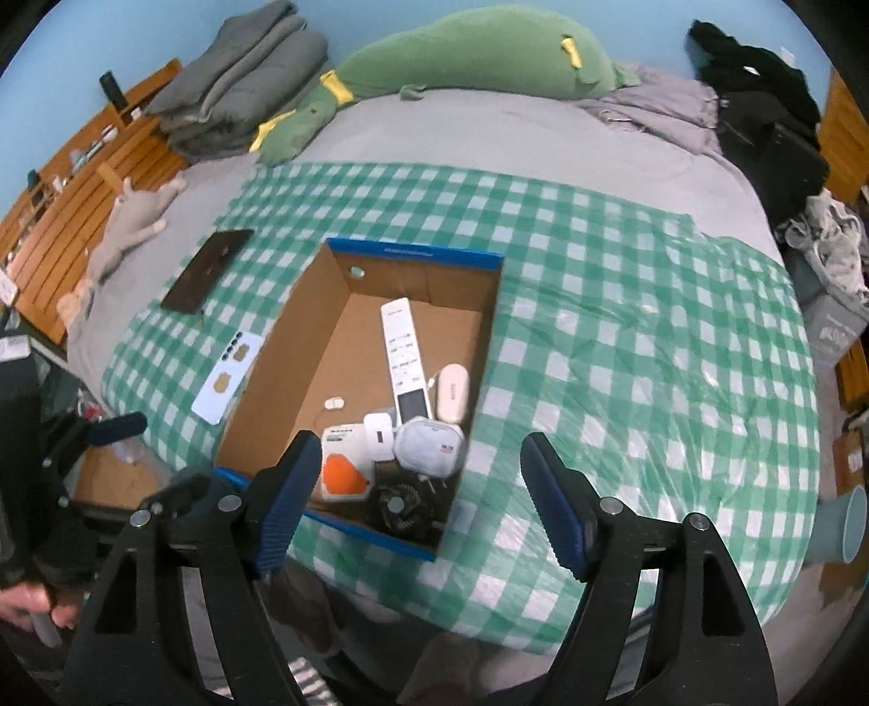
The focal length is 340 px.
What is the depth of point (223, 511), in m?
0.075
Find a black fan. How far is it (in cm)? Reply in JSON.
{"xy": [397, 505], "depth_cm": 28.1}
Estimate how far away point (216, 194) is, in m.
0.800
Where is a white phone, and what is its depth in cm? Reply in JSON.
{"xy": [228, 378], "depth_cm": 45.5}
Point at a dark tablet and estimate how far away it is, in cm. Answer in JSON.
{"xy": [209, 269], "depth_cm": 61.6}
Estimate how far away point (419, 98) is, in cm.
81.8
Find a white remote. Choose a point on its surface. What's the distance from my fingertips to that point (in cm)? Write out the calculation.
Where the fingertips would meet: at (423, 444), depth: about 12.9 cm
White remote: at (405, 353), depth: about 41.5 cm
Forward = object depth - fingertip depth = 41.5 - 12.9 = 28.6 cm
Right of the fingertips: about -2.0 cm
Down from the fingertips: about -3.4 cm
Straight-line distance = sqrt(forward^2 + right^2 + down^2) = sqrt(28.6^2 + (-2.0)^2 + (-3.4)^2) = 28.9 cm
